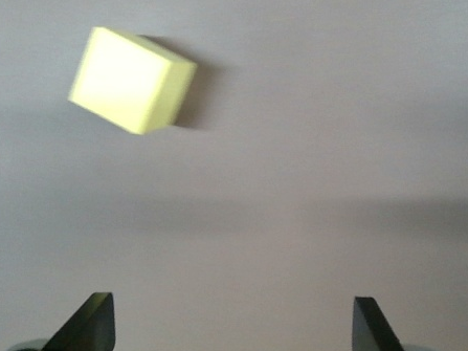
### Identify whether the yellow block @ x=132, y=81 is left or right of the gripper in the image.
left

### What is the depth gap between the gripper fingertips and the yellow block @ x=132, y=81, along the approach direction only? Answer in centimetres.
14.0

